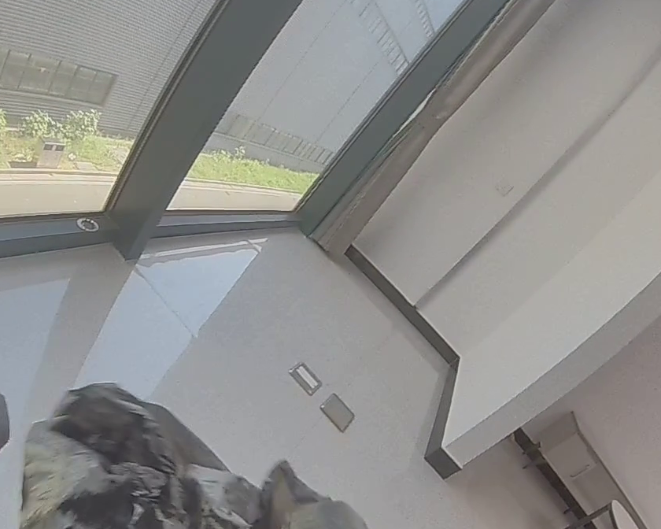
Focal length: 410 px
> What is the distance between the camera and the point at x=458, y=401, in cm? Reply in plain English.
The range from the camera to the point at x=458, y=401 is 190.4 cm.
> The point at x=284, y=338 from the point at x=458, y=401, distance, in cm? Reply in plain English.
The distance of the point at x=284, y=338 from the point at x=458, y=401 is about 97.2 cm.
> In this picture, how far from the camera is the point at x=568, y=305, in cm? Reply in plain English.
Relative to the camera, the point at x=568, y=305 sits at a depth of 179.7 cm.
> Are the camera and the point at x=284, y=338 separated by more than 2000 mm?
No.
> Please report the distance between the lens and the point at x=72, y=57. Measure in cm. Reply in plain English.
In camera coordinates, the point at x=72, y=57 has a depth of 78.3 cm.
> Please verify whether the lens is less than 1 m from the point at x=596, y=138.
No.
